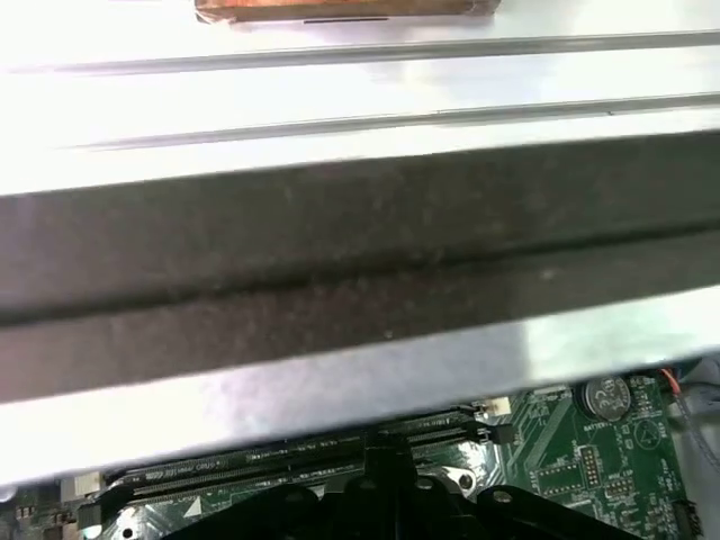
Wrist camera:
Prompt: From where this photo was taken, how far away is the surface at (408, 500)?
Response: 9.4 centimetres

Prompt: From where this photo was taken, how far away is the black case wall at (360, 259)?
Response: 3.2 centimetres

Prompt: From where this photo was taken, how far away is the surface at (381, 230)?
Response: 3.2 centimetres

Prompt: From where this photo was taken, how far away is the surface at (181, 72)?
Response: 21.3 centimetres

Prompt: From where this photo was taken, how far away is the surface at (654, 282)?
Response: 3.5 centimetres

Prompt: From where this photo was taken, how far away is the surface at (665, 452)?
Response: 19.0 centimetres

